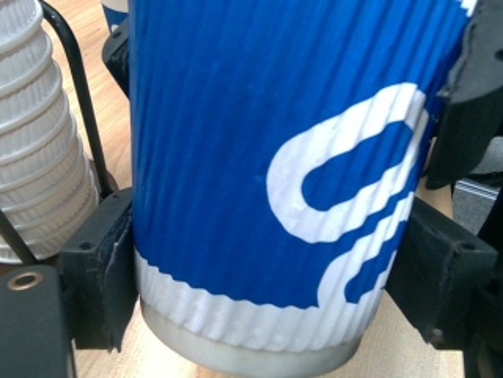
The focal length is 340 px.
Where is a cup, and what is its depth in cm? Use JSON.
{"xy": [286, 104], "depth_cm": 5.0}
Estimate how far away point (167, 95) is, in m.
0.06
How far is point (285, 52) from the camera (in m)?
0.05
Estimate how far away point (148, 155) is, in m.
0.06
